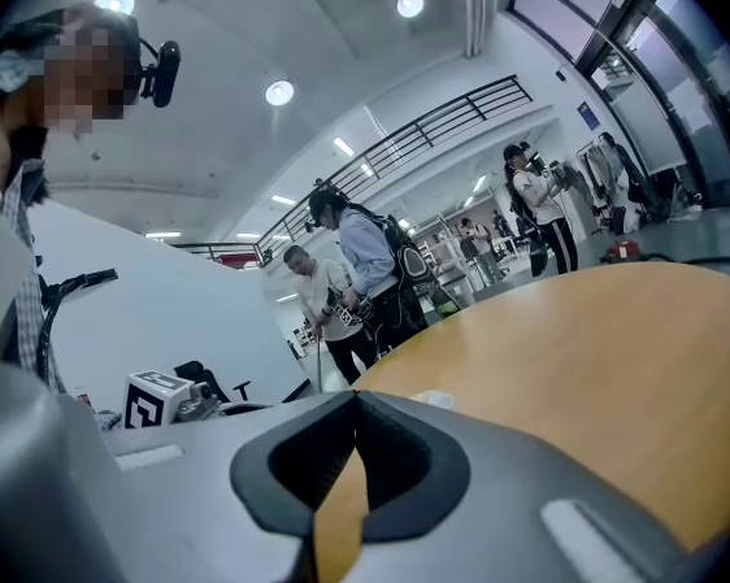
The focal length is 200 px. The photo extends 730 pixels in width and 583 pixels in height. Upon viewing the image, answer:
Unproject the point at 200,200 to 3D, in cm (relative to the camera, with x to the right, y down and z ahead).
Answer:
(-385.9, -217.9, 360.5)

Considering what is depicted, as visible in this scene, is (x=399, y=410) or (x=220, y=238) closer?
(x=399, y=410)

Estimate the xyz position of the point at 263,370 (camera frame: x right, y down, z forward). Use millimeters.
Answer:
(-1434, 1108, 2457)

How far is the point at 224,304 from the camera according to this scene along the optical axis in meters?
2.434

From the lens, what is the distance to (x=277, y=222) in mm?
4865

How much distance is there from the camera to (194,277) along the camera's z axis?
216.6cm

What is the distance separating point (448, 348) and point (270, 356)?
2.880 m

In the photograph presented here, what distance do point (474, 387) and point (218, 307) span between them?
300.2 cm

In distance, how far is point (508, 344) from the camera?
0.374m

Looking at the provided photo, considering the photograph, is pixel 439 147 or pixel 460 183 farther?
pixel 460 183

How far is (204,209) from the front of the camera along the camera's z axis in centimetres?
385.6

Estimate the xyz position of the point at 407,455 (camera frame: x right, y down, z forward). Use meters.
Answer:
(0.017, 0.064, 0.063)

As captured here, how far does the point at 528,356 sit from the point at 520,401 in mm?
117

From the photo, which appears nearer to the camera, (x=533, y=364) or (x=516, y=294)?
(x=533, y=364)

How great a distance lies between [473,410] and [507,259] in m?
4.785

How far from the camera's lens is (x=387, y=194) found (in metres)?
3.441

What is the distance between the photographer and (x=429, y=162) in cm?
298.2

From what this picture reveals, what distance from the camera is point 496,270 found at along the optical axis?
3303 mm

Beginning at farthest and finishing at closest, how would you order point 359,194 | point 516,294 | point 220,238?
point 220,238, point 359,194, point 516,294

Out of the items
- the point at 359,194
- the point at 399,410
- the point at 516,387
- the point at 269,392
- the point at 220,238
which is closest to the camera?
the point at 399,410

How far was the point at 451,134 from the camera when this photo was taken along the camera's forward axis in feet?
9.326

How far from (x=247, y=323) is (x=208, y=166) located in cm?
347.0

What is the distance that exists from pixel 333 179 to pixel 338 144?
0.806m
